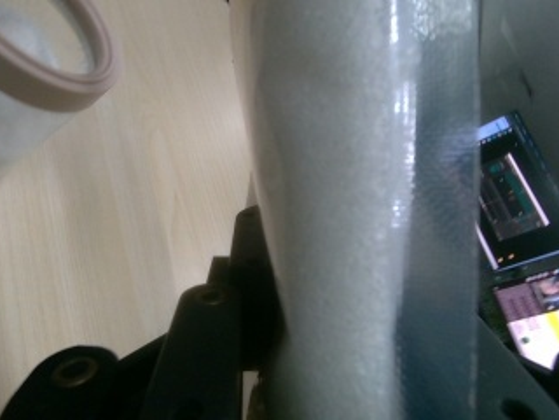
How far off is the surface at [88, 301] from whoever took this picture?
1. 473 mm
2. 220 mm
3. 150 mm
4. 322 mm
2
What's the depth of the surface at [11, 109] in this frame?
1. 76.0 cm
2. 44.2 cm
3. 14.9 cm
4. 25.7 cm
3
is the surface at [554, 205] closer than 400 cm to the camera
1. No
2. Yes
2
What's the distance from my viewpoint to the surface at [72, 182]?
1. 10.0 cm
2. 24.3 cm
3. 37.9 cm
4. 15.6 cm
2
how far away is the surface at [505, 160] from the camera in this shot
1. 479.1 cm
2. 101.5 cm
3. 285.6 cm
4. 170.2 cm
3
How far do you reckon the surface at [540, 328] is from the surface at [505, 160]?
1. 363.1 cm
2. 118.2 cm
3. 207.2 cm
2
